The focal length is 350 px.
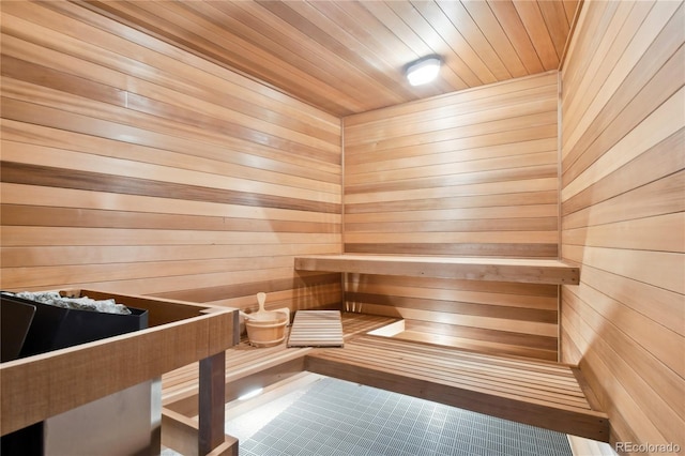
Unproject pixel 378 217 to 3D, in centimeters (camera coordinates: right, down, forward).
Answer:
(29, -8, 287)

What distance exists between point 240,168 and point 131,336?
1669 mm

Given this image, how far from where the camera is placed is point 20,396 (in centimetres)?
51

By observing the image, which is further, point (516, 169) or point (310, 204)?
point (310, 204)

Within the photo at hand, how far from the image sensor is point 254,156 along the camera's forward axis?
2.31 m

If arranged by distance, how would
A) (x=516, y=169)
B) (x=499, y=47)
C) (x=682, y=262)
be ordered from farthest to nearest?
(x=516, y=169)
(x=499, y=47)
(x=682, y=262)

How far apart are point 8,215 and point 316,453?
1.91 m

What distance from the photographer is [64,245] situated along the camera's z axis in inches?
58.7

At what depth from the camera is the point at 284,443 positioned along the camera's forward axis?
2.14 meters

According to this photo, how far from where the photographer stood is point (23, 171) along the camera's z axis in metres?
1.39

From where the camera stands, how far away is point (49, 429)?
2.31 feet

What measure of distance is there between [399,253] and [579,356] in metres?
1.32

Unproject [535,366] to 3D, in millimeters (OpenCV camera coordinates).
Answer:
(1005, 721, 1827)

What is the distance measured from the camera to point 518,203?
2.29m

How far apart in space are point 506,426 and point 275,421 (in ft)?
4.96

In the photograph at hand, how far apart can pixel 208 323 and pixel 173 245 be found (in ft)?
3.87

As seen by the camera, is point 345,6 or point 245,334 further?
point 245,334

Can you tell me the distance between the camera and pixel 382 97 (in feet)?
8.76

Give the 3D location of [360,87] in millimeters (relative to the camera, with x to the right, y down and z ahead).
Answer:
(125, -993, 2479)

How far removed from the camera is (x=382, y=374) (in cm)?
176

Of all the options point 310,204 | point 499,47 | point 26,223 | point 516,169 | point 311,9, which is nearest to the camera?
point 26,223

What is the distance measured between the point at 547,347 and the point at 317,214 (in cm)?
183

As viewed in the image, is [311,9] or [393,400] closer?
[311,9]
